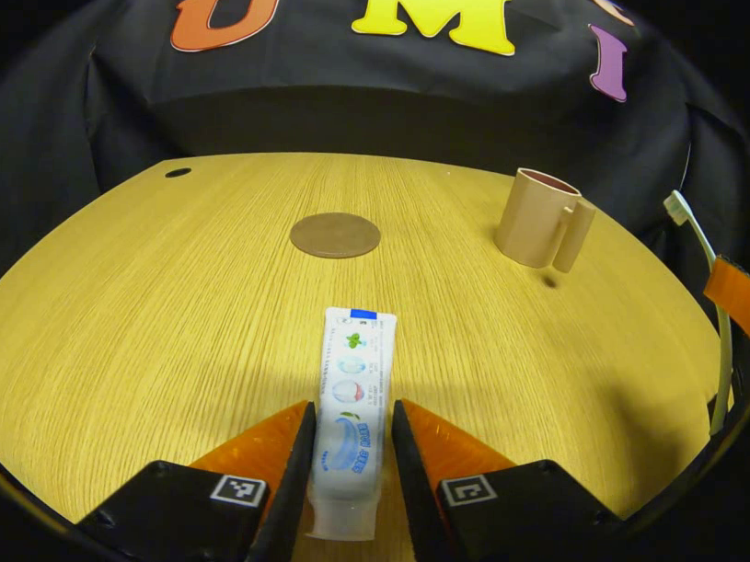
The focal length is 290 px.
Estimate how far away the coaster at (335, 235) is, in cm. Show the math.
Actual span ≈ 8.9 cm
Opposite edges: (290, 235), (380, 235)
Span in the image = 380 - 290 = 90 px
Depth = focal length · actual span / span in the image = 290 · 8.9 / 90 = 28.7 cm
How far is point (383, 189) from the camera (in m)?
0.40
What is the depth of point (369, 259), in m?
0.26
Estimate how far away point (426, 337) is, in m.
0.19
